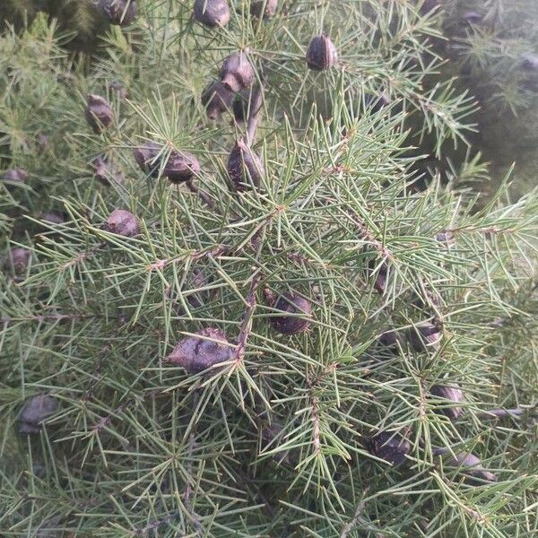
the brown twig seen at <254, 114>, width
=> 6 mm
